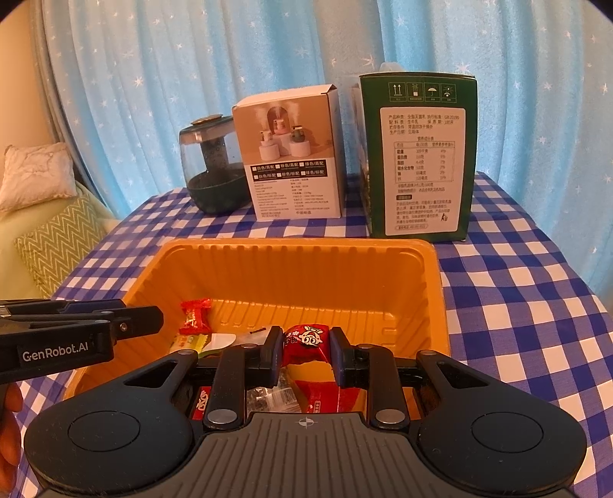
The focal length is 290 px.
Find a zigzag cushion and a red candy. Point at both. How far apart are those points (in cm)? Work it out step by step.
Zigzag cushion: pixel (69, 227), depth ≈ 86.1 cm
Red candy: pixel (305, 343), depth ≈ 13.4 cm
Offset across the image ≈ 97.7 cm
Depth offset = 86.1 − 13.4 = 72.7 cm
Distance = √(offset across the image² + depth offset²) = √(97.7² + 72.7²) = 121.8 cm
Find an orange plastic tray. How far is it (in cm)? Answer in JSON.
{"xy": [377, 289], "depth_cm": 24.8}
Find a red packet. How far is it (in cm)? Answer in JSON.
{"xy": [196, 324], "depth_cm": 26.2}
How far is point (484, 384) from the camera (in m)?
0.06
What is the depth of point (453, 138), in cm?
25.0
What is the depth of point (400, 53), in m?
0.47
